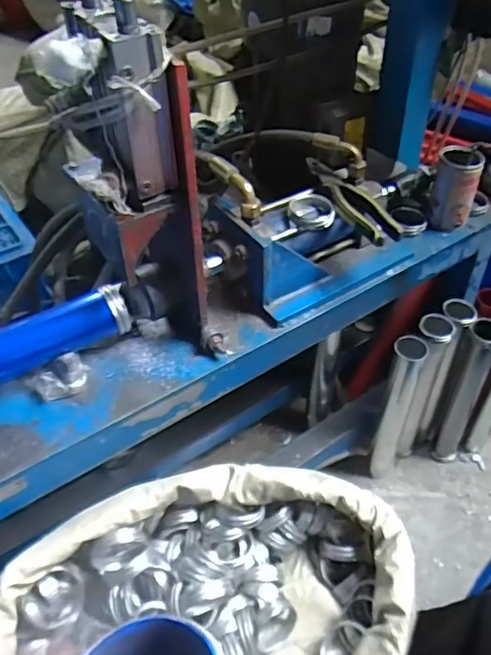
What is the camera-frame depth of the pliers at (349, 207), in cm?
74.1
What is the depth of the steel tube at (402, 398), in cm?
101.5
